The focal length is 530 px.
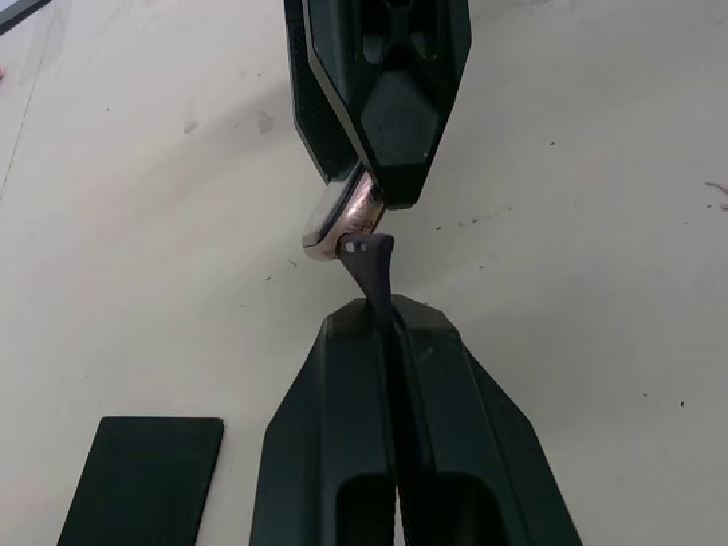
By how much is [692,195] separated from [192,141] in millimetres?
221

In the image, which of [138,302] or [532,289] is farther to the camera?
[138,302]

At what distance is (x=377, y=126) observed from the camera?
0.292 ft

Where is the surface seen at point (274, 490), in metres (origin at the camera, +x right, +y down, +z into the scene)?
(-0.010, 0.025, 0.061)

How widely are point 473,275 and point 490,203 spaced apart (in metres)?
0.027

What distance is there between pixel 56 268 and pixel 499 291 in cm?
22.0

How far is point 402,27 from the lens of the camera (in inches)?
3.43

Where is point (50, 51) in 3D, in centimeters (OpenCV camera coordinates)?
(-27.3, -19.3, 44.3)

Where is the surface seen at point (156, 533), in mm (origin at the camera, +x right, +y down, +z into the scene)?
(-63, 78, 156)

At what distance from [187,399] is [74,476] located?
5.1 centimetres

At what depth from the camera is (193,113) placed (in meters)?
0.284

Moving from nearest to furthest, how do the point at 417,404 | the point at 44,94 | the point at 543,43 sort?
1. the point at 417,404
2. the point at 543,43
3. the point at 44,94

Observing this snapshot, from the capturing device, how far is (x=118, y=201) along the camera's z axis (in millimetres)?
268

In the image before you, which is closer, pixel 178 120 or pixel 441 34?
pixel 441 34

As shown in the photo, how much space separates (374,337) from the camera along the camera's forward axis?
0.254 ft

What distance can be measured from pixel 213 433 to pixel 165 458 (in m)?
0.019

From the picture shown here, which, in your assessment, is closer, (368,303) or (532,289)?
(368,303)

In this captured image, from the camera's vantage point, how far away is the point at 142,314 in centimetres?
21.4

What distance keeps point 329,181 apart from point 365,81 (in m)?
0.042

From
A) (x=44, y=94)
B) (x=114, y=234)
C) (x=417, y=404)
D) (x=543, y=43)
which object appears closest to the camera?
(x=417, y=404)

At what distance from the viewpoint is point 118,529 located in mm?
162

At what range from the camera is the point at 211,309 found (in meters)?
0.200

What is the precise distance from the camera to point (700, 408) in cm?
12.2
